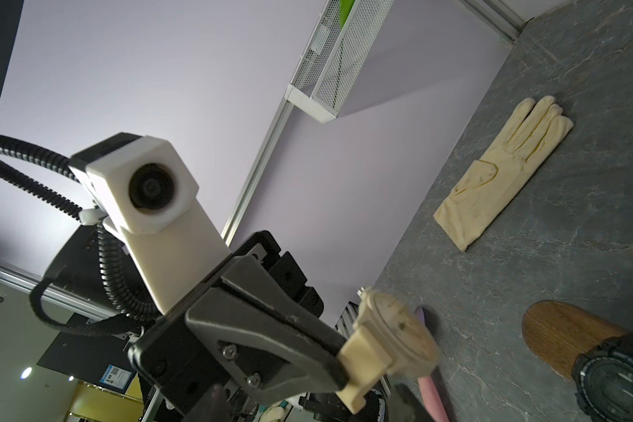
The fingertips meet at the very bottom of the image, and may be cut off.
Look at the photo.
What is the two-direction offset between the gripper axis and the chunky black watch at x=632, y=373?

right by 19.8 cm and down by 5.5 cm

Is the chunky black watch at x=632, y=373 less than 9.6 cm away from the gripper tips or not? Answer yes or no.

no

